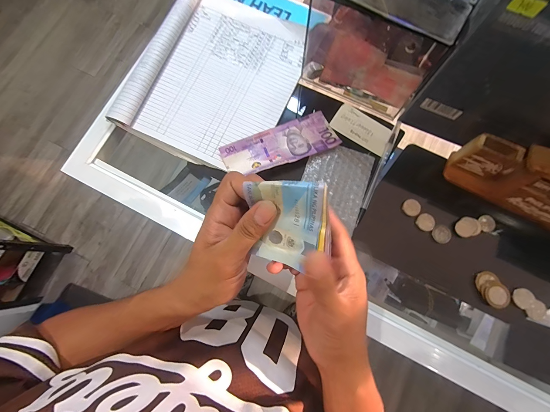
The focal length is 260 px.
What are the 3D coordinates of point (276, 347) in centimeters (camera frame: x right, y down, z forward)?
(0.2, 17.7, 32.8)

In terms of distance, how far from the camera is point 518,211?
0.347m

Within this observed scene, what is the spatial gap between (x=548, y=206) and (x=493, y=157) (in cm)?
9.7

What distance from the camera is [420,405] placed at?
1224 mm

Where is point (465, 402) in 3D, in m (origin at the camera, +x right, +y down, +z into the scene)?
(0.880, 0.908, 1.218)

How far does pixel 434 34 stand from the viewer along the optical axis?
0.250m

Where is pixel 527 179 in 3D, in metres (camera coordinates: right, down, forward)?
(0.293, -0.031, 0.306)

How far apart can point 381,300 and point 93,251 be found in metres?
1.397

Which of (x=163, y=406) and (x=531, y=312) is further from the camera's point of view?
(x=531, y=312)

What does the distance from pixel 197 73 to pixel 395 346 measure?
1.487 feet

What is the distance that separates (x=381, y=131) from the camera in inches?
14.77

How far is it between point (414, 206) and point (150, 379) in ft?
1.145

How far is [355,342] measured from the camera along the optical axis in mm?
225

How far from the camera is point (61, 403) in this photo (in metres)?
0.179

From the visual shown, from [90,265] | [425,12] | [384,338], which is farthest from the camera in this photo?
[90,265]

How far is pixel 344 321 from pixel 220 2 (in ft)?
1.560

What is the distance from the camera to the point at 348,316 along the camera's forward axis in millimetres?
216

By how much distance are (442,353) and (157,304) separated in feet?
1.099

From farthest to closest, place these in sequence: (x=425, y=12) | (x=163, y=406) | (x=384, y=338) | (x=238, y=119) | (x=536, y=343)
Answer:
(x=536, y=343) > (x=238, y=119) > (x=384, y=338) > (x=425, y=12) > (x=163, y=406)

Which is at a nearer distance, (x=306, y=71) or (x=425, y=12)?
(x=425, y=12)

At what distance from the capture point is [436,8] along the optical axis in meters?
0.256

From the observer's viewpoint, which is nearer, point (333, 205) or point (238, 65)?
point (333, 205)

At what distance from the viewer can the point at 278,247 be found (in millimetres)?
239
